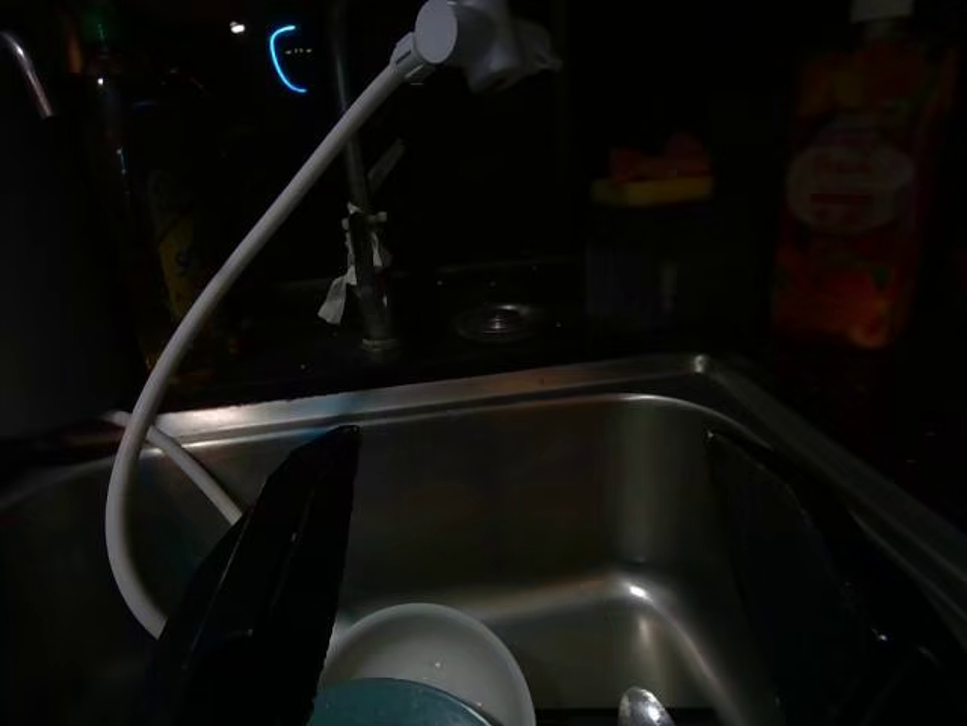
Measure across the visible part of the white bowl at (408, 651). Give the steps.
True size ~ 12.0 cm
Edges: (343, 636), (523, 677)
Apparent size = sqrt((523 - 343)**2 + (677 - 636)**2) = 185 px
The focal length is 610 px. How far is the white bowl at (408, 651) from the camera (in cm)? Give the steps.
Distance from the camera = focal length * true size / apparent size = 610 * 12.0 / 185 = 39.6 cm
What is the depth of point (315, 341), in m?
0.53
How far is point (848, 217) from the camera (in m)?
0.41
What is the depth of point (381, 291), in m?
0.46
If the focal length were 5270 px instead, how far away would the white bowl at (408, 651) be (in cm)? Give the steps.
Distance from the camera = focal length * true size / apparent size = 5270 * 12.0 / 185 = 341.8 cm
